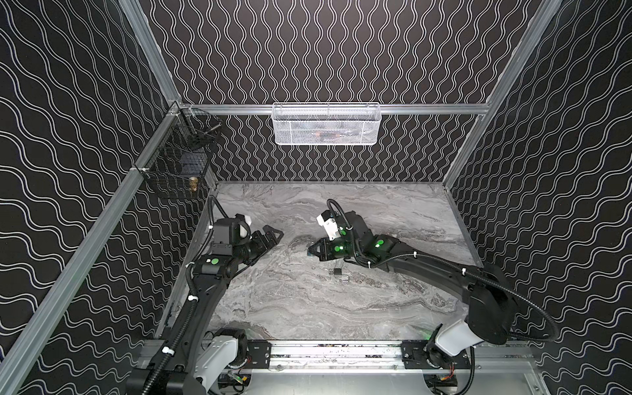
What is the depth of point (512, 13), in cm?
73.0
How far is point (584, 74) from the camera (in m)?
0.607
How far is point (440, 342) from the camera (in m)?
0.631
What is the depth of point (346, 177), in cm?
124.6
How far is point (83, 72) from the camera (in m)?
0.560
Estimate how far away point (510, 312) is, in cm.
45.8
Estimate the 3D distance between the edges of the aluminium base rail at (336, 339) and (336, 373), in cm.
9.2
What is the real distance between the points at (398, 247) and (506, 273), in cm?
57.1
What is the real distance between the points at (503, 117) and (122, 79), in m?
1.236
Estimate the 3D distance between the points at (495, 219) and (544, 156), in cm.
28.2
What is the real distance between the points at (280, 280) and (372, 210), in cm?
51.0
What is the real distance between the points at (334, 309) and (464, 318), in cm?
42.2
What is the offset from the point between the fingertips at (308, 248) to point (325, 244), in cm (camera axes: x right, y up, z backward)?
5.1, 2.5, 9.4
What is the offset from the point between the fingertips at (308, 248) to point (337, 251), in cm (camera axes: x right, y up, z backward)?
8.6, 0.8, 10.0
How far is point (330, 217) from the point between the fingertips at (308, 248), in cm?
13.5
